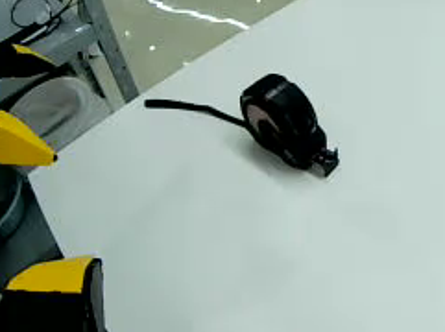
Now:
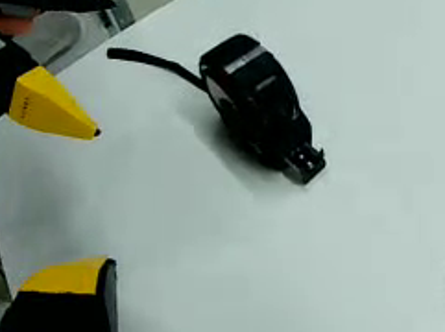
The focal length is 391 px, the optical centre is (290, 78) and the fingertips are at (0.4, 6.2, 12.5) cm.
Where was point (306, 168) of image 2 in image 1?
[325, 165]
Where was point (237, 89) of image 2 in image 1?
[276, 110]
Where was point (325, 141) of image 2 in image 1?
[336, 148]
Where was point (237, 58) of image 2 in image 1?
[272, 88]
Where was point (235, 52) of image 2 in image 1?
[269, 85]
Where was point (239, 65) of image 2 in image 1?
[274, 93]
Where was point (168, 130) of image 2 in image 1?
[215, 159]
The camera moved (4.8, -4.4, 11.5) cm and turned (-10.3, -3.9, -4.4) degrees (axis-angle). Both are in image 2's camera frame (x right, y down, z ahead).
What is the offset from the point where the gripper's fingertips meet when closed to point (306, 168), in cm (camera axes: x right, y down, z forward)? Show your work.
Match in image 1: (325, 165)
Lens distortion: small
Corrected for the turn = (325, 165) rotated by (10.3, 3.9, 4.4) degrees = (347, 97)
Parallax in y = 97 − 168 = -71 px
Pixels from centre = 97 − 78 = 19 px
Depth = (focal length × move down − pixels from centre × move ahead) / parallax = (391 × (-4.4) − 19 × 11.5) / (-71) = (-1720.4 − 218.5) / (-71) = -1938.9 / (-71) = 27.3 cm
Right of the camera ≈ 1.1 cm
Down from the camera ≈ 6.5 cm
From the fingertips = (right, down, depth) − fingertips = (1.1, 6.5, 27.3) − (0.4, 6.2, 12.5) = (0.7, 0.3, 14.8) cm
Would the fingertips close on that exact spot? no
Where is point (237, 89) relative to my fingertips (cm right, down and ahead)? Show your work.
Match in image 1: (276, 110)
Lens distortion: small
Corrected for the turn = (276, 110) rotated by (10.3, 3.9, 4.4) degrees = (303, 39)
Parallax in x = 303 − 237 = 66 px
Pixels from centre = 303 − 290 = 13 px
Depth = (focal length × move right − pixels from centre × move ahead) / parallax = (391 × 4.8 − 13 × 11.5) / 66 = (1876.8 − 149.5) / 66 = 1727.3 / 66 = 26.2 cm
Right of the camera = (x − centre x) × depth / focal length = (237 − 290) × 26.2 / 391 = -3.6 cm
Down from the camera = (y − centre y) × depth / focal length = (89 − 78) × 26.2 / 391 = 0.7 cm
From the fingertips = (right, down, depth) − fingertips = (-3.6, 0.7, 26.2) − (0.4, 6.2, 12.5) = (-4.0, -5.5, 13.7) cm
Would the fingertips close on that exact spot? no
